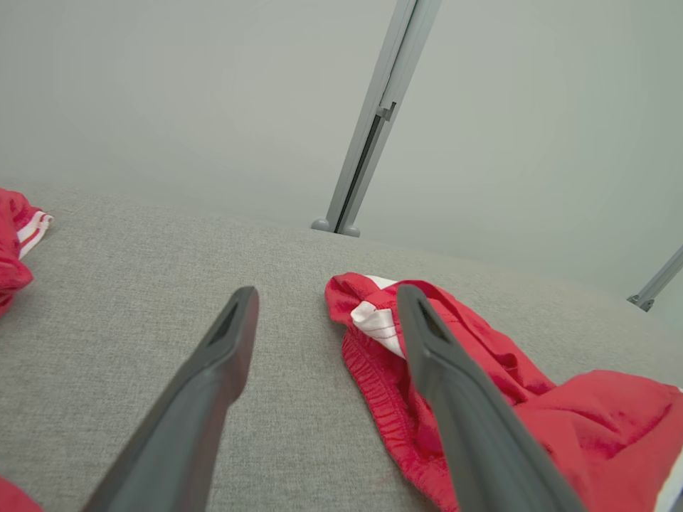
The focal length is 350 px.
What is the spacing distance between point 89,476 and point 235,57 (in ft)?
1.969

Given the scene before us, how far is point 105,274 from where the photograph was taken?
23.7 cm

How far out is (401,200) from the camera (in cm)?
76.9

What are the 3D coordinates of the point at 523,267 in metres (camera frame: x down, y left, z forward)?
(0.031, -0.489, 0.938)

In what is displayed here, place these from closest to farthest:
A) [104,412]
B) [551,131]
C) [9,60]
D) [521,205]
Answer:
[104,412]
[9,60]
[551,131]
[521,205]

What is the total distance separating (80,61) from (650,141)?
114.0 cm

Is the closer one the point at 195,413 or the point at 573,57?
the point at 195,413

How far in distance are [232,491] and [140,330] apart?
110mm

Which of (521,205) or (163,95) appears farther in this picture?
(521,205)

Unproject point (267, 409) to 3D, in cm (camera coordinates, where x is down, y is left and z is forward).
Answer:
(8.5, 4.1, 19.0)

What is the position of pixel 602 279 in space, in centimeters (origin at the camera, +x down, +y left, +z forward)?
(7.0, -77.0, 101.9)

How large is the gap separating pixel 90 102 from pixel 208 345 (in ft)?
2.180

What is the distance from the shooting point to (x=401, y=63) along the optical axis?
62.7 centimetres

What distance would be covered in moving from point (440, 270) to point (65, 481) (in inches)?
15.22

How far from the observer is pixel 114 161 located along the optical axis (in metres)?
0.613

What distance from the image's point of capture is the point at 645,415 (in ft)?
0.721

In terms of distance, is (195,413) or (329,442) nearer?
(195,413)

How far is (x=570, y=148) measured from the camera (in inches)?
30.28

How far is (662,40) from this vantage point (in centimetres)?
67.2

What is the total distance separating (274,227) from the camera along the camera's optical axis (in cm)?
40.2

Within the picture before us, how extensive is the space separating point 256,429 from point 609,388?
0.760ft

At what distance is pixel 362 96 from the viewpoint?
0.641 metres

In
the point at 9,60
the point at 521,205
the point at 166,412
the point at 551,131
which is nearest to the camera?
the point at 166,412
